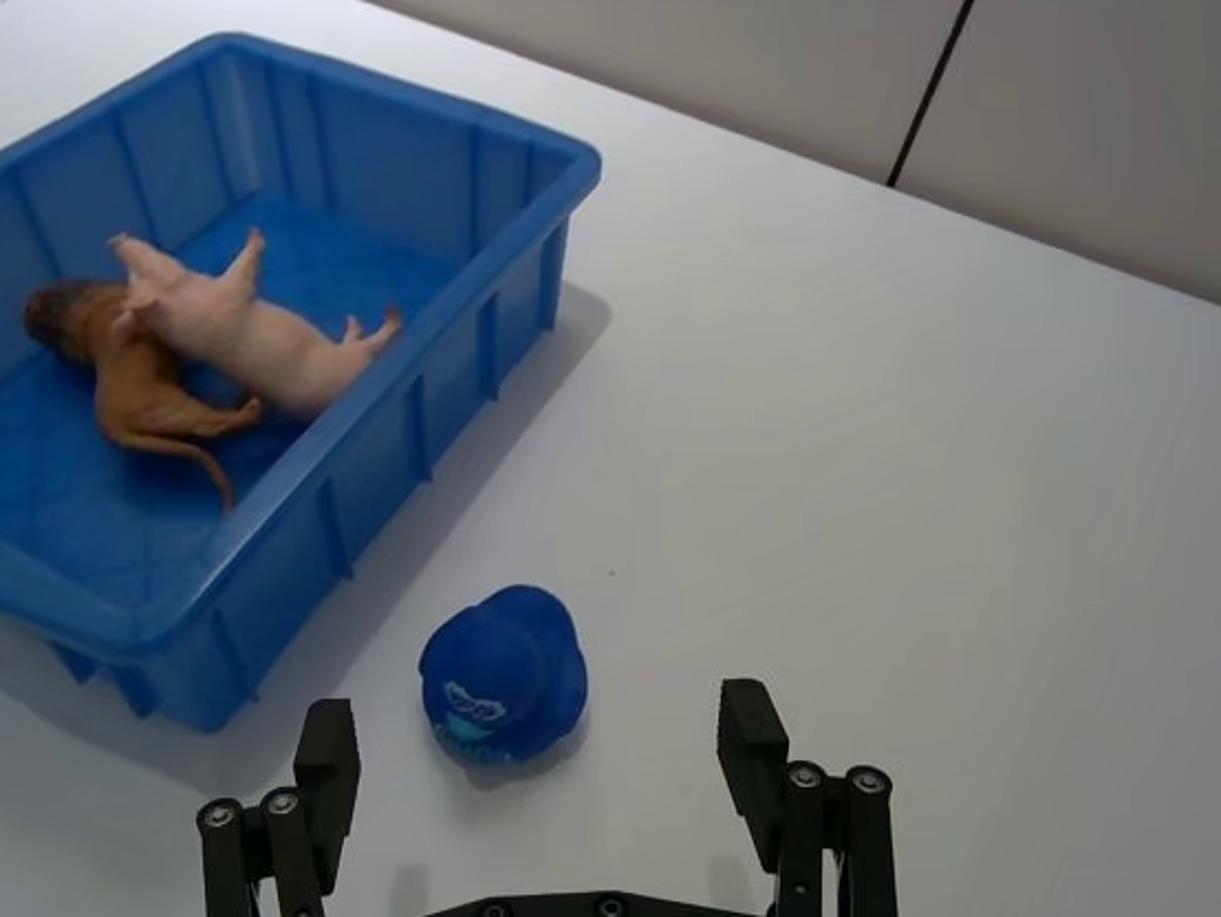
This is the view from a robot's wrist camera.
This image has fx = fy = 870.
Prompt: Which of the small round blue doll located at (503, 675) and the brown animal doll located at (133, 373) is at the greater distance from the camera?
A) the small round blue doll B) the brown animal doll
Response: B)

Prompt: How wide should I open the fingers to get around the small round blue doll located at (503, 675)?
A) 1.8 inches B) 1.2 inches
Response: A)

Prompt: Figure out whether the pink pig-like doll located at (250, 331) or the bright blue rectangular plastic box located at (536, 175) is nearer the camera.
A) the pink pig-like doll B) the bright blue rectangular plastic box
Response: A)

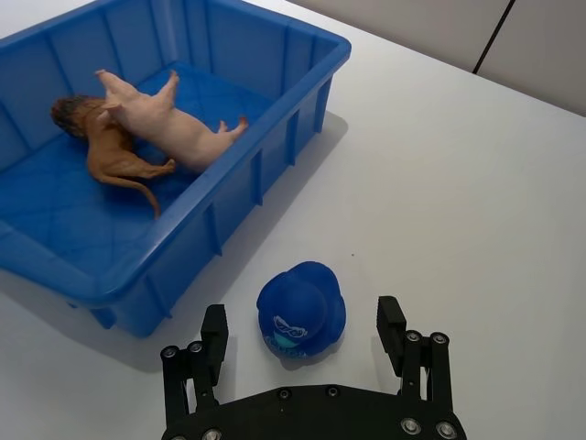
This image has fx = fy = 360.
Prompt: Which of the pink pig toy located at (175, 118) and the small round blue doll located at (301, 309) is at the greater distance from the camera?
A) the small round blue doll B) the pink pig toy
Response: B)

